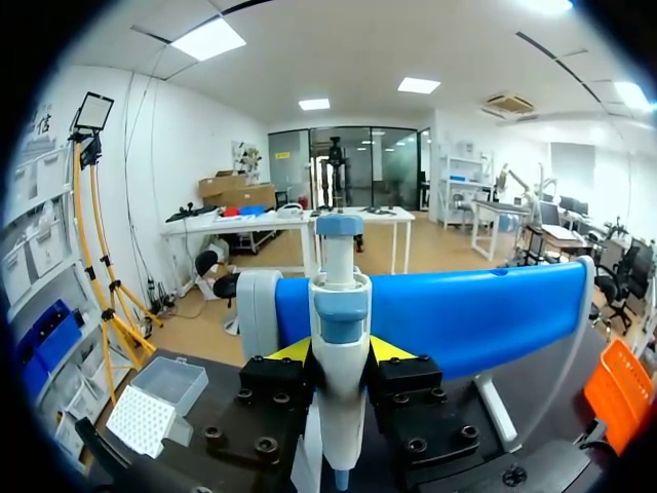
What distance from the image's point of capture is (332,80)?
8.537ft

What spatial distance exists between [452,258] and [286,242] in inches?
97.91

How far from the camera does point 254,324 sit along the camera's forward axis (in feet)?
0.334

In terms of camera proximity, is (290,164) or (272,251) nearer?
(272,251)

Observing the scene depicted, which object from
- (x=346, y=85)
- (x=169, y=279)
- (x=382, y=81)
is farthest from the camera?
(x=346, y=85)

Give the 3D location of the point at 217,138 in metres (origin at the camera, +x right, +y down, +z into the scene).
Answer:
(-2.016, -1.965, 2.784)

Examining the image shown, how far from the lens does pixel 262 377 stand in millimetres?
76

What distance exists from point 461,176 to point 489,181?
709 millimetres

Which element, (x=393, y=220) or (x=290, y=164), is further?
(x=290, y=164)

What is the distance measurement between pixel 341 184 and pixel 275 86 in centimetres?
206.6

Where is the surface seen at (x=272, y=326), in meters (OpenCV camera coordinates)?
(-0.034, 0.034, 0.102)

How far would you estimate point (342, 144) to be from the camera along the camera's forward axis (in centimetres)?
509.6

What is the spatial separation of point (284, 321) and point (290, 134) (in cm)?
607.5

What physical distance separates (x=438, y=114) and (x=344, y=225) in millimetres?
4962

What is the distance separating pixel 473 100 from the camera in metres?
2.572

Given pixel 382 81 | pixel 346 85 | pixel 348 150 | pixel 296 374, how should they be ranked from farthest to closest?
pixel 348 150 → pixel 346 85 → pixel 382 81 → pixel 296 374

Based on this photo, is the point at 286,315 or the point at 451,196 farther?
the point at 451,196

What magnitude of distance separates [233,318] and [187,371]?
1.498 metres

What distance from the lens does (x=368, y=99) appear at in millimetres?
3504

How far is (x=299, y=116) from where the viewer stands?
4.532m

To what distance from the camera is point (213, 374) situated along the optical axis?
0.316m

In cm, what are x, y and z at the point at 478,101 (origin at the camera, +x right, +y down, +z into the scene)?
(247.9, -278.4, 252.5)

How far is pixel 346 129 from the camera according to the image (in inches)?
194.93
